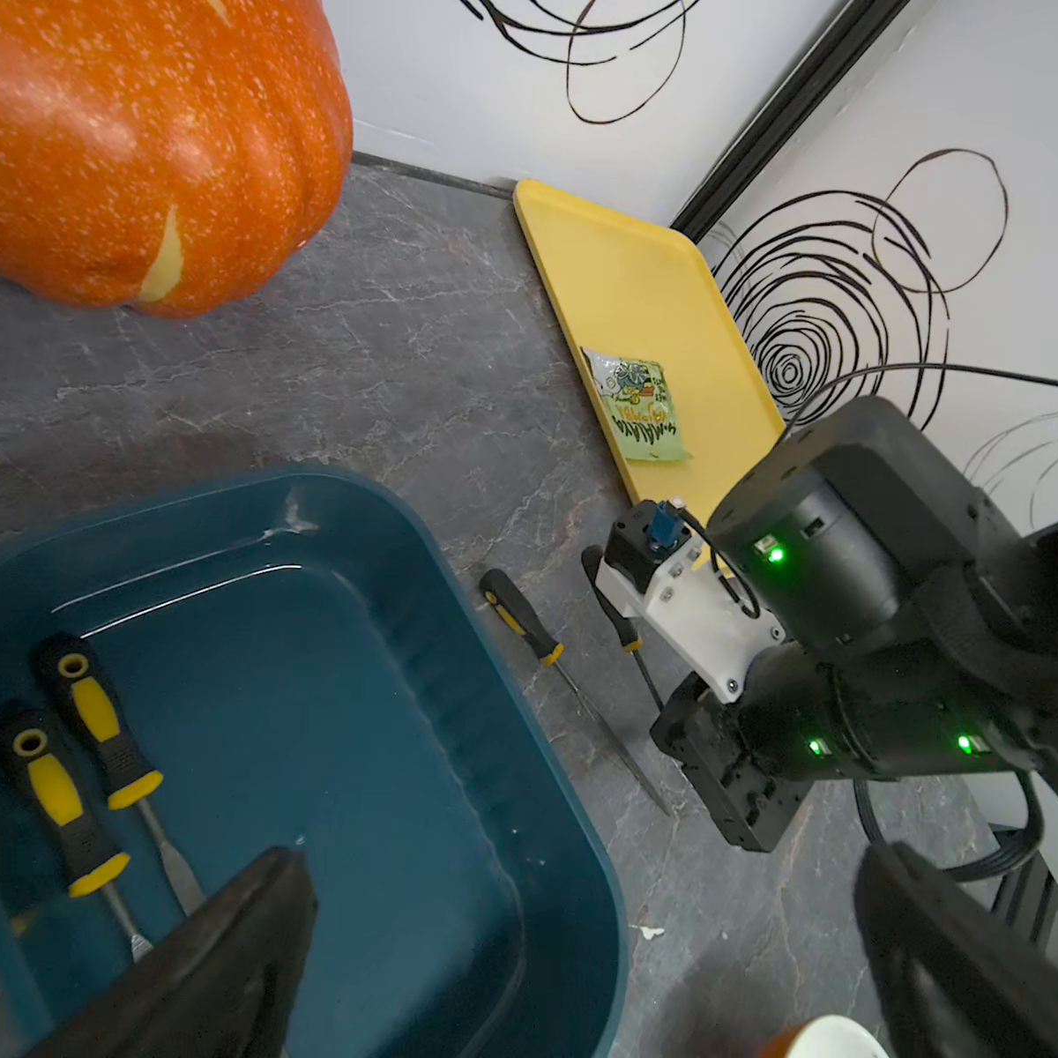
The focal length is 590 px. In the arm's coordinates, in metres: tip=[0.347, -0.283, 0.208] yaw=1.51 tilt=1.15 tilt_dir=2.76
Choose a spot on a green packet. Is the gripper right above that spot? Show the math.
Green packet: pixel (632, 387)
Spot straight below the gripper: (288, 918)
Offset right in the picture ≈ 0.178 m
Offset up in the picture ≈ 0.367 m
Picture right, in the arm's axes = (cos(yaw), sin(yaw)) = (cos(1.51), sin(1.51)) = (0.061, 0.998)
Picture up, in the arm's axes = (-sin(yaw), cos(yaw)) = (-0.998, 0.061)
Move = offset right × picture right + offset up × picture up = 0.178 × (0.061, 0.998) + 0.367 × (-0.998, 0.061) = (-0.355, 0.200) m
Target = tip + move = (0.347, -0.283) + (-0.355, 0.200) = (-0.008, -0.083) m
Distance to move = √((-0.355)² + 0.200²) = 0.407 m
Lined up (within 0.02 m)? 0.407 ≥ 0.02, so no
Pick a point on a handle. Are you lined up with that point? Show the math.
Handle: pixel (74, 681)
Spot straight below the gripper: (288, 918)
Offset right in the picture ≈ -0.093 m
Offset up in the picture ≈ 0.065 m
Picture right, in the arm's axes = (cos(yaw), sin(yaw)) = (cos(1.51), sin(1.51)) = (0.061, 0.998)
Picture up, in the arm's axes = (-sin(yaw), cos(yaw)) = (-0.998, 0.061)
Move = offset right × picture right + offset up × picture up = -0.093 × (0.061, 0.998) + 0.065 × (-0.998, 0.061) = (-0.071, -0.089) m
Target = tip + move = (0.347, -0.283) + (-0.071, -0.089) = (0.276, -0.372) m
Distance to move = √((-0.071)² + (-0.089)²) = 0.114 m
Lined up (within 0.02 m)? 0.114 ≥ 0.02, so no
